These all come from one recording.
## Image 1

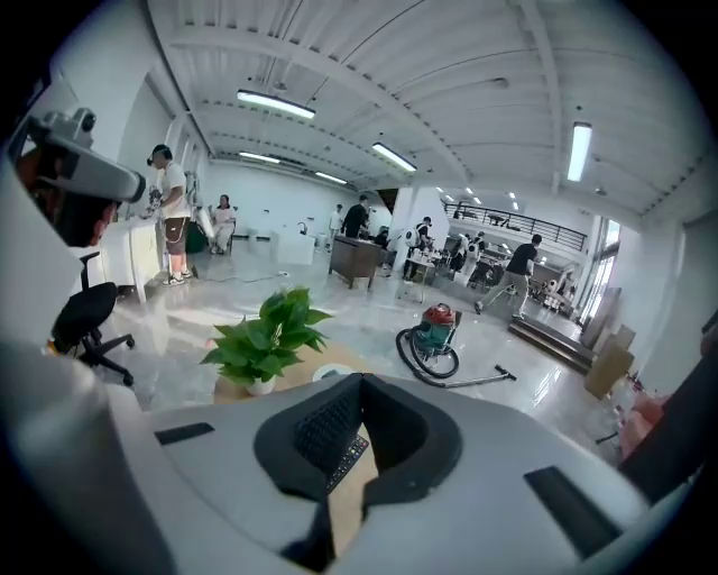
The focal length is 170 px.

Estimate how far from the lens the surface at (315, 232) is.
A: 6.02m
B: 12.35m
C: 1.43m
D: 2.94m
A
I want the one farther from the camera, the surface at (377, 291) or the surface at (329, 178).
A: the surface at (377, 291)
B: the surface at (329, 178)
B
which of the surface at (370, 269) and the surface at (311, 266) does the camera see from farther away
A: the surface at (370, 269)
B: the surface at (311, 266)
B
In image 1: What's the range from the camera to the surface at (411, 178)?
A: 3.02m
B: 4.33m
B
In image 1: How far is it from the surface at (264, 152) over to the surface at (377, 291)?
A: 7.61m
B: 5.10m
B
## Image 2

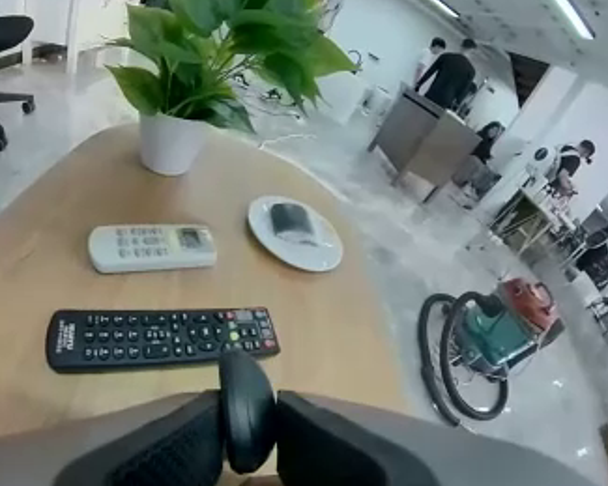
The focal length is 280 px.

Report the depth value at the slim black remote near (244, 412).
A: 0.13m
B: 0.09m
B
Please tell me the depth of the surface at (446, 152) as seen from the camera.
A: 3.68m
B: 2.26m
B
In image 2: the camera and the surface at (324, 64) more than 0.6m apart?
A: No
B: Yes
A
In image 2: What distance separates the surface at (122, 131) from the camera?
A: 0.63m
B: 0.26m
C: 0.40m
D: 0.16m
C
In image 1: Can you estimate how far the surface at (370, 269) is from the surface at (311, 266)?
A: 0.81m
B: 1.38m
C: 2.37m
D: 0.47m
B
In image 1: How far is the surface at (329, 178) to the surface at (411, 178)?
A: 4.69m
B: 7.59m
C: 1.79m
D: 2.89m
D
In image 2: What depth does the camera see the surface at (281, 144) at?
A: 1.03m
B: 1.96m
B
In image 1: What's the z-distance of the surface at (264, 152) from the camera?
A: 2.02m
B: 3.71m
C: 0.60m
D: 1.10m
B
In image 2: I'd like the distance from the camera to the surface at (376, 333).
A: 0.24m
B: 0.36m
B
